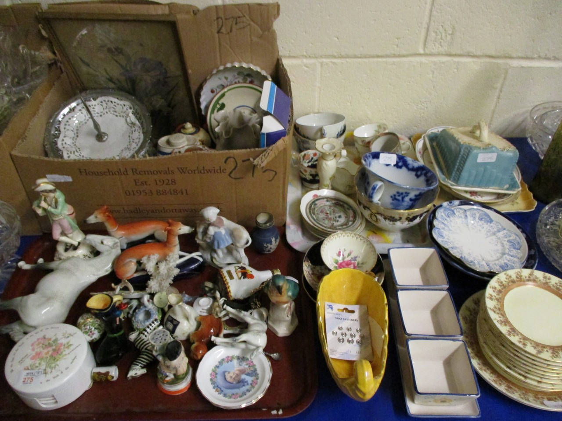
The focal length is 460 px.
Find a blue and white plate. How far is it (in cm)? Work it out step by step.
Pixel: (484, 243)
Edges: (427, 224), (536, 260)
Apparent size = √((536 − 427)² + (260 − 224)²) = 115 px
Actual size ≈ 23.3 cm
Distance = focal length × actual size / apparent size = 460 × 23.3 / 115 = 93.2 cm
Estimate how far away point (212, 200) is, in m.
0.93
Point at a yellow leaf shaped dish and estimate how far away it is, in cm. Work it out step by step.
Pixel: (377, 312)
Edges: (349, 269), (363, 401)
Apparent size = √((363 − 349)² + (401 − 269)²) = 133 px
Actual size ≈ 23.0 cm
Distance = focal length × actual size / apparent size = 460 × 23.0 / 133 = 79.5 cm
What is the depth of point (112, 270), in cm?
88.8
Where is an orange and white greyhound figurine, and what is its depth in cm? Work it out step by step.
Pixel: (128, 228)
Edges: (86, 218), (165, 235)
Apparent size = √((165 − 86)² + (235 − 218)²) = 81 px
Actual size ≈ 15.8 cm
Distance = focal length × actual size / apparent size = 460 × 15.8 / 81 = 89.7 cm
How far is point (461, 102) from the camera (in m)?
1.24
